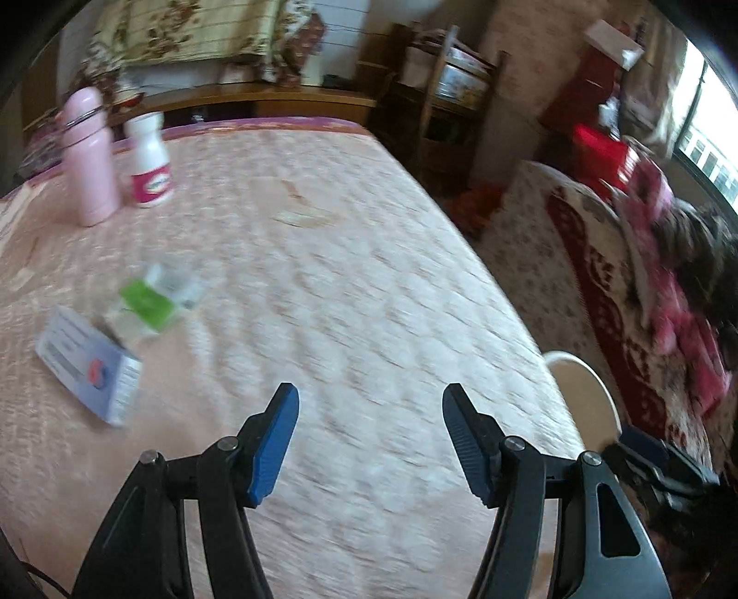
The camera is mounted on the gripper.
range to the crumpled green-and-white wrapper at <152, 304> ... 15.4 cm
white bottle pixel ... <150, 161>
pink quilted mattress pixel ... <369, 277>
